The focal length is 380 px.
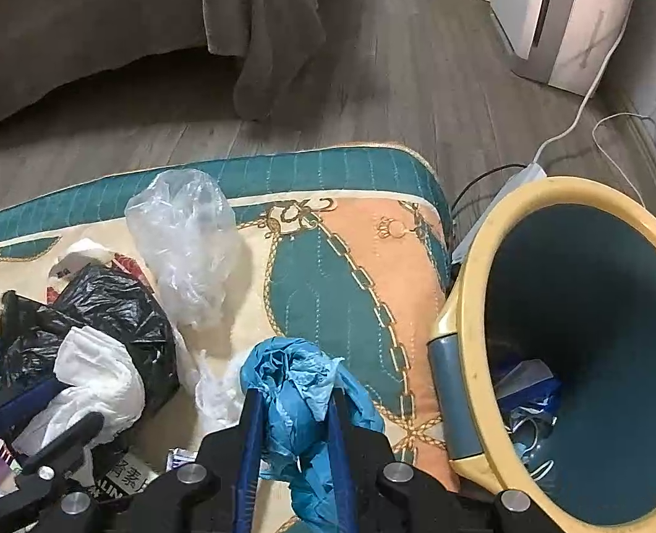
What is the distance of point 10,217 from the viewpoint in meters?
0.296

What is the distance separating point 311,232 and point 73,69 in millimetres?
790

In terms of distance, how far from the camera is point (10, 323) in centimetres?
16.4

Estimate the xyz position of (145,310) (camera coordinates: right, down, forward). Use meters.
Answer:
(-0.108, 0.025, 0.207)

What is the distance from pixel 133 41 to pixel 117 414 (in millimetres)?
716

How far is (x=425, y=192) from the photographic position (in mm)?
286

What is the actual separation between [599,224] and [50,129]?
1.132 meters

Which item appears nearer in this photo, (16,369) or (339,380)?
(339,380)

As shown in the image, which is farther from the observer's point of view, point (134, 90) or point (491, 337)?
point (134, 90)

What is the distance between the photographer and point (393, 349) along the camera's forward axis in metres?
0.216

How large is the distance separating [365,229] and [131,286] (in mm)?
159

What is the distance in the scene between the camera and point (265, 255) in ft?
0.840

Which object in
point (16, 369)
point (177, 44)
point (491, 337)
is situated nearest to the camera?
point (16, 369)

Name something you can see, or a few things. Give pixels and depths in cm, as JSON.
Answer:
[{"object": "blue crumpled bag", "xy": [300, 389], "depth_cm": 11.3}, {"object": "yellow-rimmed bin", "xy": [473, 277], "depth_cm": 20.4}]

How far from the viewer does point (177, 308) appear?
0.218m

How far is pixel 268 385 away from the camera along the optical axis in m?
0.121

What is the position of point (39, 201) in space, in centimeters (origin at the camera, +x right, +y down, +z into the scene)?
(-28.7, -7.6, 30.0)

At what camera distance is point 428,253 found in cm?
25.2
